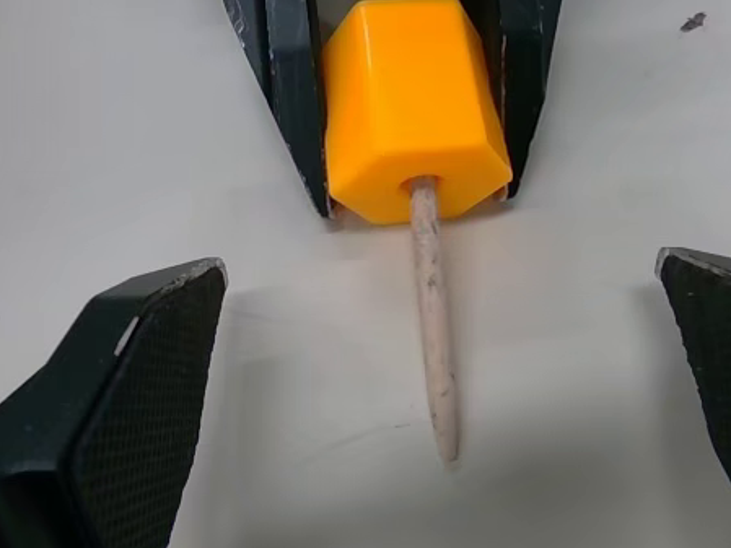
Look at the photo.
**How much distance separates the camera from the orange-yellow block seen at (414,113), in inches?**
From where the picture was taken, the orange-yellow block seen at (414,113) is about 4 in away.

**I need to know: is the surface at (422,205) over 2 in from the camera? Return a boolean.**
True

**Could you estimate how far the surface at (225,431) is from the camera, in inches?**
Measured from the camera, the surface at (225,431) is 4 in away.

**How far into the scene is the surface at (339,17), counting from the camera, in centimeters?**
From the viewpoint of this photo, the surface at (339,17) is 13 cm away.

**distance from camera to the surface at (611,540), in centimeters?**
The distance from the camera to the surface at (611,540) is 10 cm.

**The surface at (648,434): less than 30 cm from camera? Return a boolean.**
True

